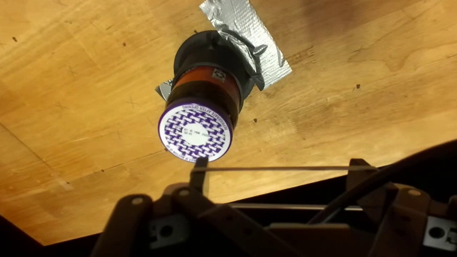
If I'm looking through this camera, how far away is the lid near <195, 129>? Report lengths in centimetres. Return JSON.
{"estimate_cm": 22.3}

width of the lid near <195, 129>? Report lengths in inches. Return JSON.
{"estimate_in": 2.5}

